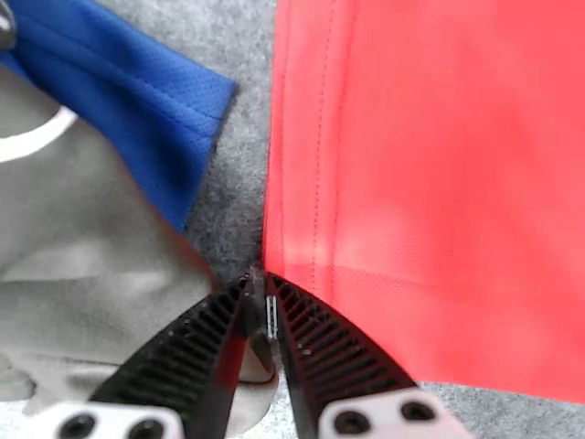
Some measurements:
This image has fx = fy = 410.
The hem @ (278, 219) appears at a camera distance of 0.139 m.
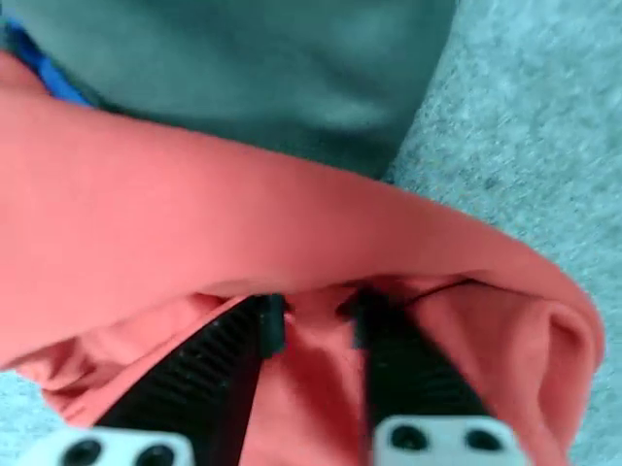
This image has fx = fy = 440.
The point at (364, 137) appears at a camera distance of 0.132 m.
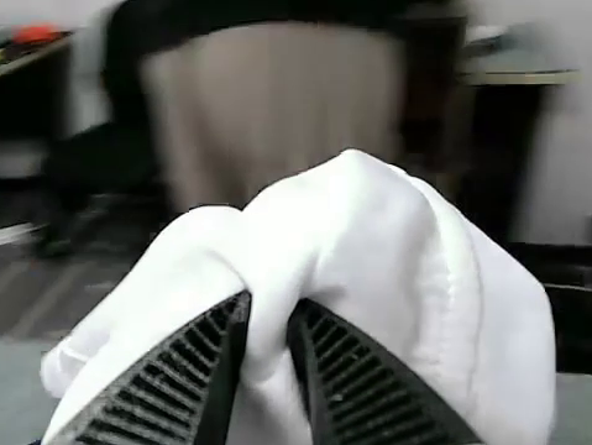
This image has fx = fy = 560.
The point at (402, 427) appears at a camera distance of 0.088 m.
